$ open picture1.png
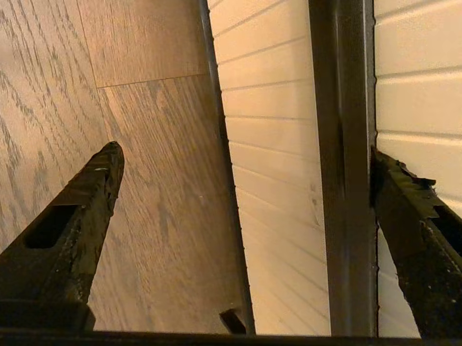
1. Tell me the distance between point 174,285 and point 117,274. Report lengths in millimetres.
The straight-line distance between point 174,285 and point 117,274 is 77 millimeters.
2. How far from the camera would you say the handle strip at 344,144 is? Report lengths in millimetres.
Relative to the camera, the handle strip at 344,144 sits at a depth of 127 millimeters.
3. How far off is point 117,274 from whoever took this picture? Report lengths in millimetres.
Looking through the camera, point 117,274 is about 368 millimeters away.
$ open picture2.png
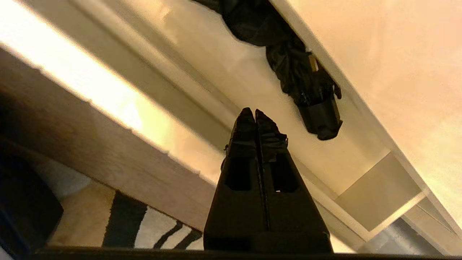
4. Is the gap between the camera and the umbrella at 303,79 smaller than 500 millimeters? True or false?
true
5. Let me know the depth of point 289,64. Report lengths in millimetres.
Point 289,64 sits 204 millimeters from the camera.
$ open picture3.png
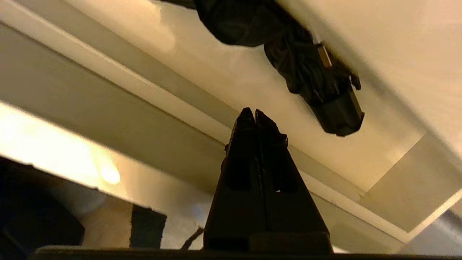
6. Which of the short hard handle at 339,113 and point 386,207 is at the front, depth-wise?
Of the two, the short hard handle at 339,113 and point 386,207, the one nearest the camera is the short hard handle at 339,113.
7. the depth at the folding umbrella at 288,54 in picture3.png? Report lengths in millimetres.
The scene depth at the folding umbrella at 288,54 in picture3.png is 169 millimeters.
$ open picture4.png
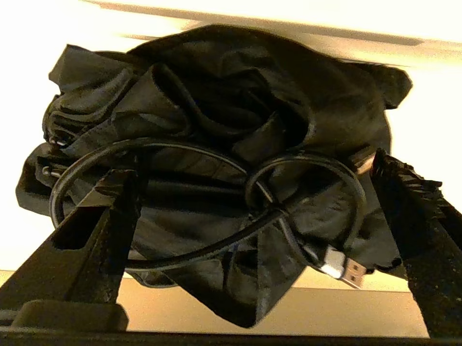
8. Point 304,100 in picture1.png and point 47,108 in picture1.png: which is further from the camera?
Comparing how far point 304,100 in picture1.png and point 47,108 in picture1.png are from the camera, the farther is point 47,108 in picture1.png.
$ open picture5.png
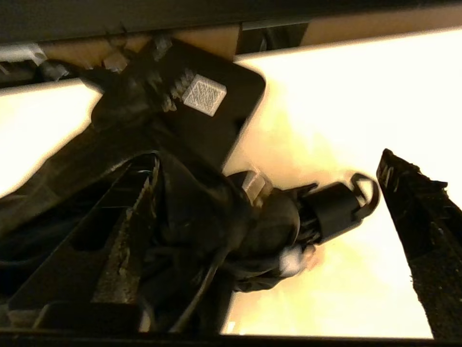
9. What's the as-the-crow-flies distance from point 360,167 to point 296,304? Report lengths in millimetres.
The direct distance between point 360,167 and point 296,304 works out to 119 millimeters.
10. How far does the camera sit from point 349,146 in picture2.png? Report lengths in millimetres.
Point 349,146 in picture2.png sits 308 millimeters from the camera.
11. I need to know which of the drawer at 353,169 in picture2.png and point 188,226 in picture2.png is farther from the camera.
Of the drawer at 353,169 in picture2.png and point 188,226 in picture2.png, the one sitting further away is point 188,226 in picture2.png.
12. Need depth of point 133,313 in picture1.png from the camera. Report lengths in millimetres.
The z-distance from the camera to point 133,313 in picture1.png is 386 millimeters.
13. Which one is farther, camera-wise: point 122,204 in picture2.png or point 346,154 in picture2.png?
Between point 122,204 in picture2.png and point 346,154 in picture2.png, the object deeper in the scene is point 122,204 in picture2.png.
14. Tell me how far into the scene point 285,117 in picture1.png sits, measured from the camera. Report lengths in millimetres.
Point 285,117 in picture1.png lies at roughly 184 millimeters from the camera.
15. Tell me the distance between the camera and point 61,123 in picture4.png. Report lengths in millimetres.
The scene depth at point 61,123 in picture4.png is 136 millimeters.
